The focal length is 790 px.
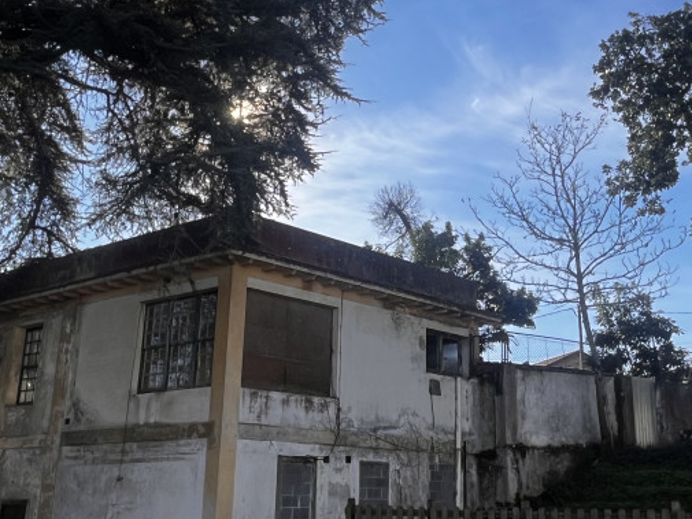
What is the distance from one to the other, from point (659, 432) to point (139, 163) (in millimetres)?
15739

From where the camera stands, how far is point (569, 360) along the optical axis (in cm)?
4785

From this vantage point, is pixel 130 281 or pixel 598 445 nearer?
pixel 130 281

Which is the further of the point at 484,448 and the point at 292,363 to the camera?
the point at 484,448

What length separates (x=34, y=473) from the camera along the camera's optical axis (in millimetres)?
17161

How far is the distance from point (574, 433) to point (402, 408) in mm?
5219

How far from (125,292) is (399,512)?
812 cm

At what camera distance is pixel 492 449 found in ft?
61.0

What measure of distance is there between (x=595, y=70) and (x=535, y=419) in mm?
19807

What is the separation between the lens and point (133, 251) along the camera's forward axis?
642 inches

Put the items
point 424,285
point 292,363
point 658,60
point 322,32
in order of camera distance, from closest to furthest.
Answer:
1. point 322,32
2. point 292,363
3. point 424,285
4. point 658,60

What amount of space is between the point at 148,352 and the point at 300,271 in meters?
3.46

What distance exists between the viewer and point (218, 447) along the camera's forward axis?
45.1ft

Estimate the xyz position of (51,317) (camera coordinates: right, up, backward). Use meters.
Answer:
(-6.54, -1.28, -18.27)

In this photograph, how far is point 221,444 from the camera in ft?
45.1

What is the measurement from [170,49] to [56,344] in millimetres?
8514

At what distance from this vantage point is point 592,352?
2744 centimetres

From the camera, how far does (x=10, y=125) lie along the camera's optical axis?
13.2m

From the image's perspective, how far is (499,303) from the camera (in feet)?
95.3

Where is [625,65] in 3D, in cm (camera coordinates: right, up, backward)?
(1173, 817, -3250)

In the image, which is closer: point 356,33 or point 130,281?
point 356,33

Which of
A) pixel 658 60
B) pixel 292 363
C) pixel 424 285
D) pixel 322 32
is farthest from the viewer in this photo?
pixel 658 60

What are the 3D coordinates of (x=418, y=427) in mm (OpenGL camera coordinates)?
(1615, -3704, -17468)
